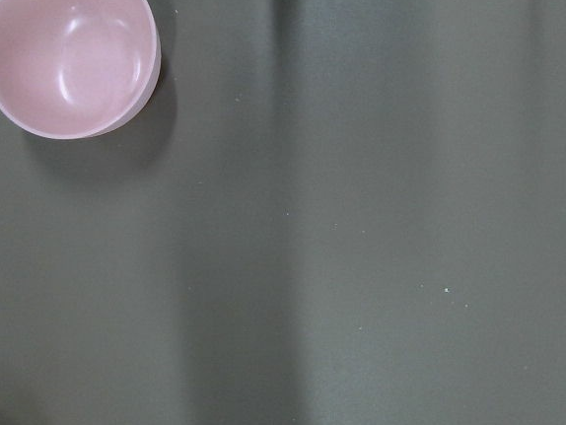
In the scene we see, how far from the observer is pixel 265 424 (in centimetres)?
36.6

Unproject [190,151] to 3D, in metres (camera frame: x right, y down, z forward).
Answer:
(-0.076, -0.050, 0.375)

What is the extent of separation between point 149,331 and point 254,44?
251mm

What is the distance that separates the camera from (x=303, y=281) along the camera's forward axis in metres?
0.365

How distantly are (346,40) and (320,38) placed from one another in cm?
2.1

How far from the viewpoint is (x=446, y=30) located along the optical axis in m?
0.356

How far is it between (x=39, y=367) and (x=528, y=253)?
406mm

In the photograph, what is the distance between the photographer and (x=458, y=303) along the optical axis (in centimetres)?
35.2

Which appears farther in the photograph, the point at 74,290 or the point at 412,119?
the point at 74,290

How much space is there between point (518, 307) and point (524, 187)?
0.091 metres

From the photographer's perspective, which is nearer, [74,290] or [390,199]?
[390,199]

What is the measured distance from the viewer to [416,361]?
1.165 ft

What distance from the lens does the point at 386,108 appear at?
36.0cm

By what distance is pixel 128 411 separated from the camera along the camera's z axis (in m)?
0.377

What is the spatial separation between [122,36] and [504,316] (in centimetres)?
37.9

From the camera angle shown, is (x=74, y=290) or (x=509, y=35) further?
(x=74, y=290)

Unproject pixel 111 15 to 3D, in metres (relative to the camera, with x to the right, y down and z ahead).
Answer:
(-0.141, -0.162, 0.373)

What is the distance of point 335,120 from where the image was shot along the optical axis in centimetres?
36.4

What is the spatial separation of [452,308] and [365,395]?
96 millimetres

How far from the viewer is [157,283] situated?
37.6 cm

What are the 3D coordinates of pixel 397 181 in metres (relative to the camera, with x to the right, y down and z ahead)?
(0.090, -0.024, 0.358)
